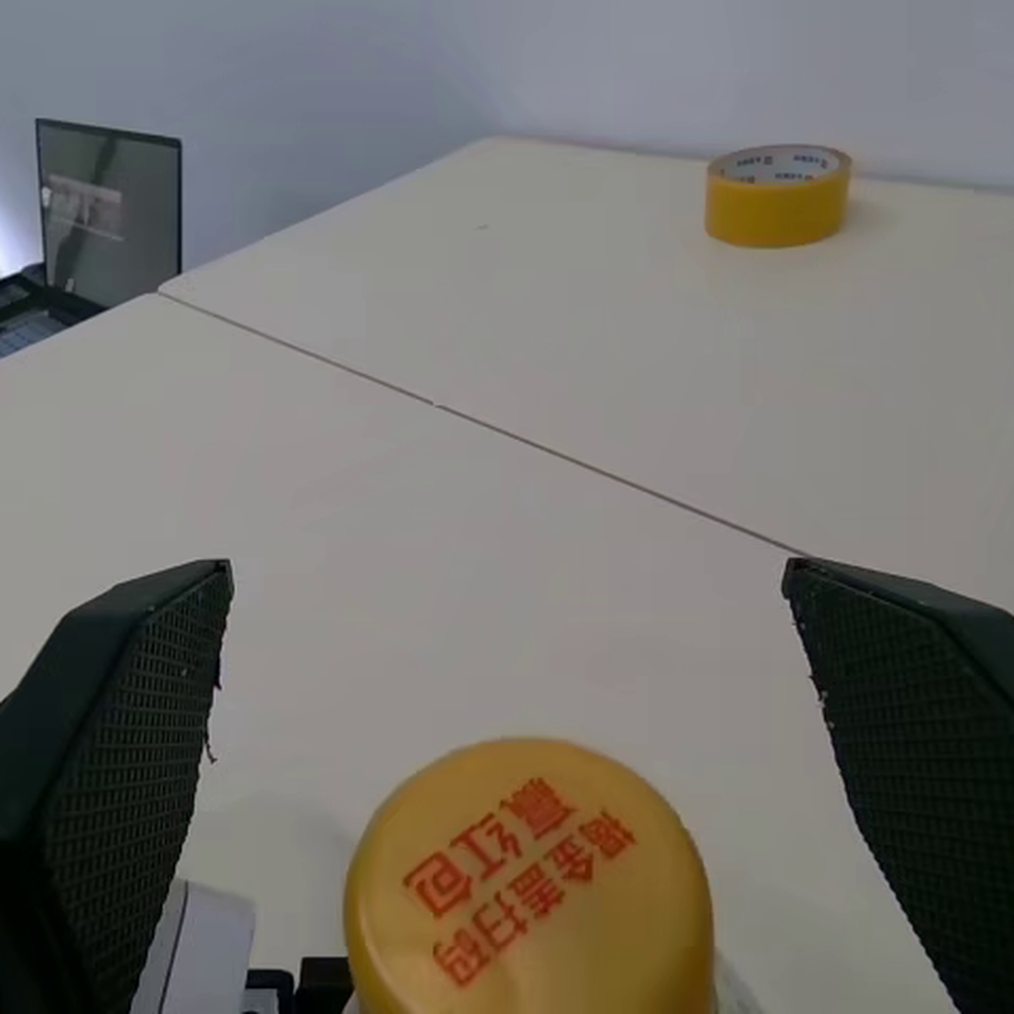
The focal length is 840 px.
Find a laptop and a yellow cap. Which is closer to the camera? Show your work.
Laptop: at (110, 184), depth ≈ 85.1 cm
Yellow cap: at (524, 877), depth ≈ 8.0 cm
Compare the depths: 8.0 < 85.1
Closer: yellow cap
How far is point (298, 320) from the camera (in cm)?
52.9
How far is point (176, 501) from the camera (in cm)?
39.0
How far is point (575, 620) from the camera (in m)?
0.293
